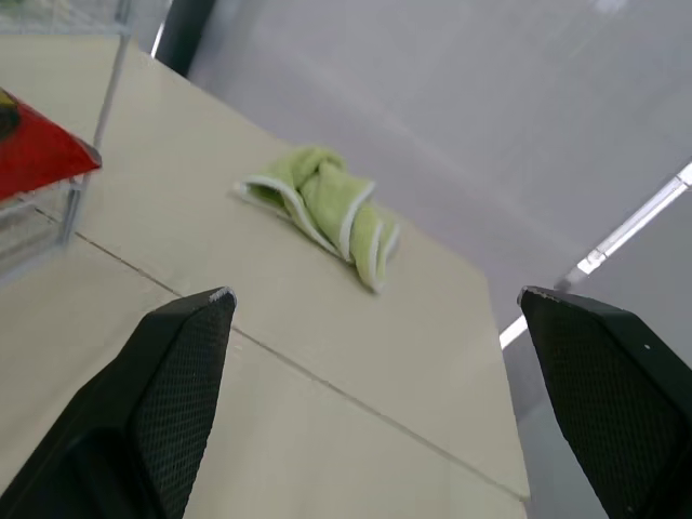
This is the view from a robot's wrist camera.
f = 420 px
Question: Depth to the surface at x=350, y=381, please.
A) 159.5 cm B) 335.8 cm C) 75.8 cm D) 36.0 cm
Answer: D) 36.0 cm

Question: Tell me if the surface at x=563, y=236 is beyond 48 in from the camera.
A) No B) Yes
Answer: A) No

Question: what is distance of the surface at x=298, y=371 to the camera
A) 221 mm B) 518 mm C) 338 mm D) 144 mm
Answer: C) 338 mm

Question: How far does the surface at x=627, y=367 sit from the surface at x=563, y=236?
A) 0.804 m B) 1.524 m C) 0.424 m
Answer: A) 0.804 m

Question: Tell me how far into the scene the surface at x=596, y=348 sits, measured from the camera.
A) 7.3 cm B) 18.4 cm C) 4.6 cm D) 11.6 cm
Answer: A) 7.3 cm

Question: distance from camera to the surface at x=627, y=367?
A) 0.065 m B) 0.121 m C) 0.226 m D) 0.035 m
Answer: A) 0.065 m

